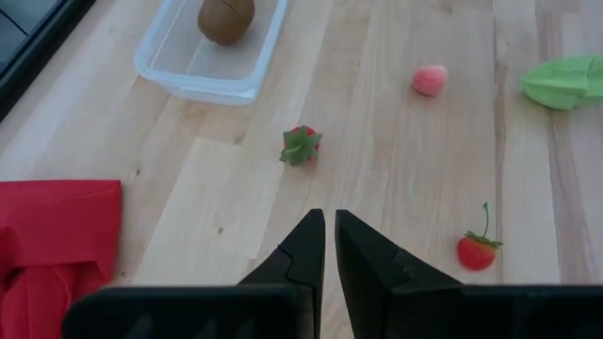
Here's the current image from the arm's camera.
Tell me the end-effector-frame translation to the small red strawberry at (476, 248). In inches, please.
The fingertips will meet the small red strawberry at (476, 248) after a gripper-frame move of 4.7 inches to the right, 3.0 inches down and 3.9 inches forward.

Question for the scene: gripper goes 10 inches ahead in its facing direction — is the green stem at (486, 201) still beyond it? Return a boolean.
false

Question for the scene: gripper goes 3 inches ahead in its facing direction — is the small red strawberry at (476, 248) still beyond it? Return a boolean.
true

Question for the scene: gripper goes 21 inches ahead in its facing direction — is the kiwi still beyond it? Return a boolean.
false

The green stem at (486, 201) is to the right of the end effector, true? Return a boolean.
true

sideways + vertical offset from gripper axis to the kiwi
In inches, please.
Shift 3.7 inches to the left and 3.9 inches up.

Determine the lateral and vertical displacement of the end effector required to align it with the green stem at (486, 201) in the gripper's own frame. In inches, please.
To line the gripper up with the green stem at (486, 201) in its own frame, it should move 5.8 inches to the right and 2.3 inches down.

